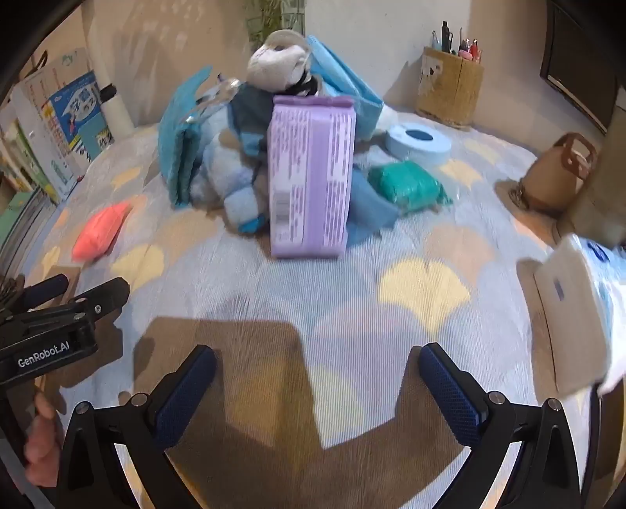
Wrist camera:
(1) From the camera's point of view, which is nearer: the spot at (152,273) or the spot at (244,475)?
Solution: The spot at (244,475), by the look of it.
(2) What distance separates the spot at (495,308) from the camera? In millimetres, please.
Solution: Close to 130 millimeters.
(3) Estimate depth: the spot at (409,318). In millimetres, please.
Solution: Roughly 129 millimeters from the viewpoint.
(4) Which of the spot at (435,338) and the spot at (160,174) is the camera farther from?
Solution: The spot at (160,174), I'd say.
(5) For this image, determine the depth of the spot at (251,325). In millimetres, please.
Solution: Looks like 128 millimeters.
